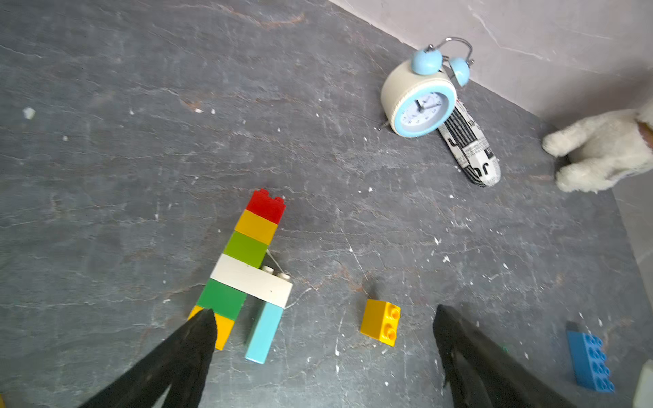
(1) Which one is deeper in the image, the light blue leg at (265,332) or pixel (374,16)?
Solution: pixel (374,16)
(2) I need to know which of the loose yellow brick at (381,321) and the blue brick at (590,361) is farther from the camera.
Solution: blue brick
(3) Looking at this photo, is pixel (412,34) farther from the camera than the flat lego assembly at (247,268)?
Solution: Yes
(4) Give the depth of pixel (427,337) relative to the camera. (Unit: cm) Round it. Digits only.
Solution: 26
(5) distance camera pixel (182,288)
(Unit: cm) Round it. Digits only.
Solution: 20
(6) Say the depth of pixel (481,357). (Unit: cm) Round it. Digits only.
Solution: 7
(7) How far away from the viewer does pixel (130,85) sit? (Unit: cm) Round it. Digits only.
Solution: 23
